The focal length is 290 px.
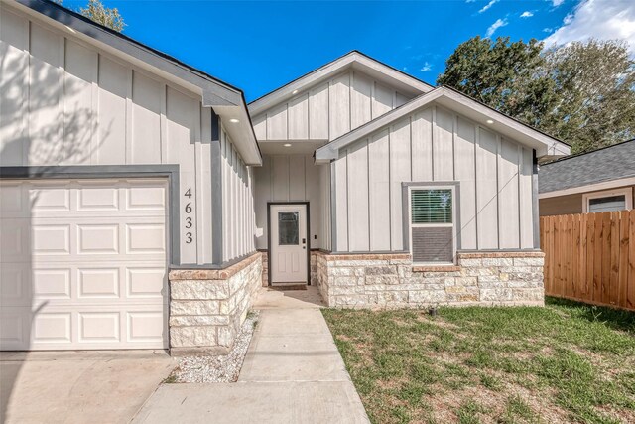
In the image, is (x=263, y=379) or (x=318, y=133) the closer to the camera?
(x=263, y=379)

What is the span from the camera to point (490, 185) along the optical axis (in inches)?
236

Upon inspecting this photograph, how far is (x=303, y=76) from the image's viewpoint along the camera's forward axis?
7.09 meters

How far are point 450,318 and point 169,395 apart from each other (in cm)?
446

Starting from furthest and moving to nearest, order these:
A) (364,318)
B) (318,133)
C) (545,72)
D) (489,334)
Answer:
(545,72) → (318,133) → (364,318) → (489,334)

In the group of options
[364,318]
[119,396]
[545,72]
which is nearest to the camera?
[119,396]

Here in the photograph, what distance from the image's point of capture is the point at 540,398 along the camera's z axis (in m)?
2.81

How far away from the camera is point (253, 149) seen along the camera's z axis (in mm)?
5582

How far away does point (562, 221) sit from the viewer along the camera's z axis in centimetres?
654

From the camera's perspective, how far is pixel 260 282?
784 centimetres

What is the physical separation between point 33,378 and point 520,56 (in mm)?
25465

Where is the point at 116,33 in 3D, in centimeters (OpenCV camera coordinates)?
(-244, -217, 357)

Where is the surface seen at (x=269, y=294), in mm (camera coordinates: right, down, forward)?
(-1180, 2019, 7195)

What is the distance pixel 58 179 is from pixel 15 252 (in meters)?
1.11

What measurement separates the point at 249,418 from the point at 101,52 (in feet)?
15.1

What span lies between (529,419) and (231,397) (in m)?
2.66

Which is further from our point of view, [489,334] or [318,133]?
[318,133]

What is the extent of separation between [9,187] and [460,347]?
6.35 meters

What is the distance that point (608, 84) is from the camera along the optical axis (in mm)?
19734

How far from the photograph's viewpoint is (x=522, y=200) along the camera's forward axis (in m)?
6.00

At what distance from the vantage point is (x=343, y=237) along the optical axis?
5.89 m

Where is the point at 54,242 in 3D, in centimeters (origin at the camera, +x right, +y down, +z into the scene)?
(-345, 40, 385)

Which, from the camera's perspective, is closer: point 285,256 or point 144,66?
point 144,66
